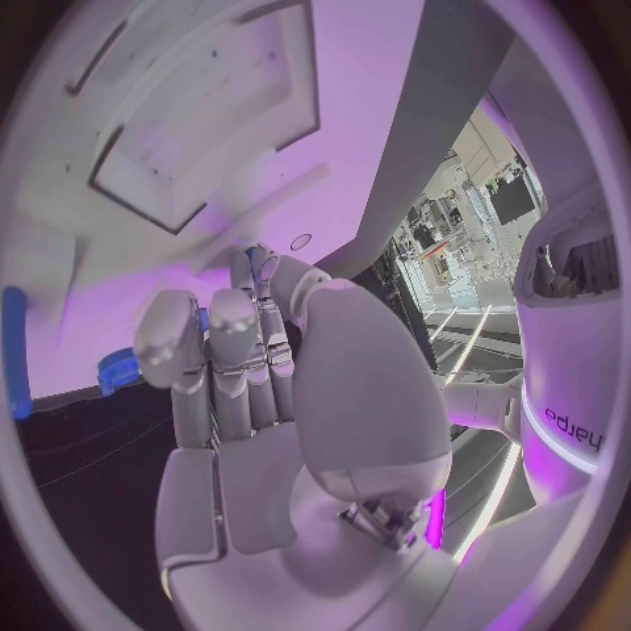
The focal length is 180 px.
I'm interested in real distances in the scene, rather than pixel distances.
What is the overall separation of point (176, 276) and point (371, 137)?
0.509 feet

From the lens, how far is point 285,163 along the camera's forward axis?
0.267ft

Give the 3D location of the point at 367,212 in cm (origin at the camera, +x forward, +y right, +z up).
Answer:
(20.4, 7.3, 10.4)

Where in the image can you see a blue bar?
(16, 372)

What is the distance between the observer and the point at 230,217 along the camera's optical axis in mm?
92

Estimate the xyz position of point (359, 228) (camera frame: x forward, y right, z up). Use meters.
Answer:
(0.240, 0.072, 0.101)

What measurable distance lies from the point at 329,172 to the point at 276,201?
41 millimetres

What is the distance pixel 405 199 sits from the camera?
0.759 ft

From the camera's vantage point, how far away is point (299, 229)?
0.495ft

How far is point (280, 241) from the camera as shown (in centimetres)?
14.9

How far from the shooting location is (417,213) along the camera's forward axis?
241.4 centimetres

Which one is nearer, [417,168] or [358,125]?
[358,125]

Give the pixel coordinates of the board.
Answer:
[158, 79]

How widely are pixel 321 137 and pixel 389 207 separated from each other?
194mm

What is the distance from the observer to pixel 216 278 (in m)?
0.135

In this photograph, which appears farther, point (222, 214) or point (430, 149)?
point (430, 149)

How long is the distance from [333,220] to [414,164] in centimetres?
11.1

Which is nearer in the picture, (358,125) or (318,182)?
(358,125)

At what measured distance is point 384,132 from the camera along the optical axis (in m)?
0.093
